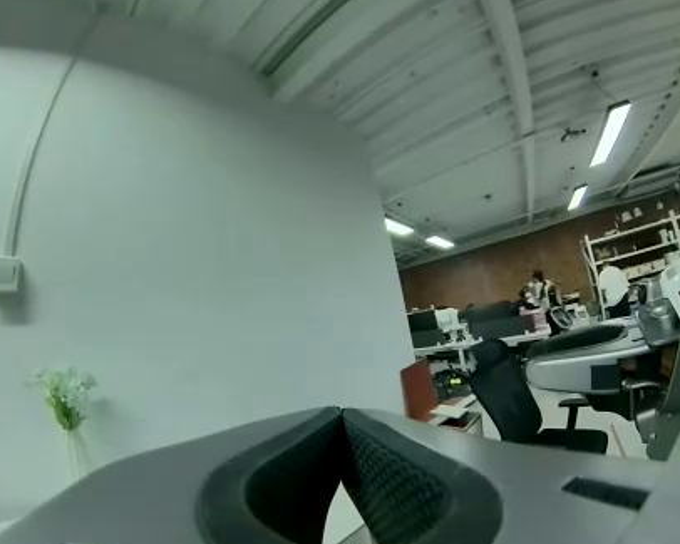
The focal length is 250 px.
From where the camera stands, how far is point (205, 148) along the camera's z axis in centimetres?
89.3

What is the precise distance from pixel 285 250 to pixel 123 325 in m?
0.68

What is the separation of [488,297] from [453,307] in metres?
0.71

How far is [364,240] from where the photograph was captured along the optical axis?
5.253ft

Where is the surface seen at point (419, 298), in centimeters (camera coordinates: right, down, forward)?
(157.3, 52.4, 485.9)

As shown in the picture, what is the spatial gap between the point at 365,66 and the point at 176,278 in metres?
1.63

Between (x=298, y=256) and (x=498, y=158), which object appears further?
(x=498, y=158)

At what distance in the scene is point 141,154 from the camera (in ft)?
2.27

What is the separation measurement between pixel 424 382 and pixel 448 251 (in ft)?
12.11

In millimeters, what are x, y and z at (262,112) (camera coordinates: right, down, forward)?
(-406, -842, 1187)

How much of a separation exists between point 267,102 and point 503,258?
4.78m

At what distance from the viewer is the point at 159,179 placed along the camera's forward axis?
2.403 feet

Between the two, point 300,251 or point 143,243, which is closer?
point 143,243

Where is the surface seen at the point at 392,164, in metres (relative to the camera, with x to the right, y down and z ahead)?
(0.554, -1.133, 2.542)

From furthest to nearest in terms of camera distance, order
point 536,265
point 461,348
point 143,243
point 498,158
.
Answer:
1. point 536,265
2. point 461,348
3. point 498,158
4. point 143,243

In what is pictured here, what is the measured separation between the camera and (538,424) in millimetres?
1229

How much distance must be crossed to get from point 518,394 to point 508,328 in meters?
1.83

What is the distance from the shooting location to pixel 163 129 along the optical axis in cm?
76.6

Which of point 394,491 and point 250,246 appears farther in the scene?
point 250,246

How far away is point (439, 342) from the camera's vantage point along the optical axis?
342.0 centimetres

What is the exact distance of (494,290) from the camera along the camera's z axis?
173.80 inches

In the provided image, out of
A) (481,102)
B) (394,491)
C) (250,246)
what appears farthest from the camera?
(481,102)

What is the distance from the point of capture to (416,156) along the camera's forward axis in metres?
2.45
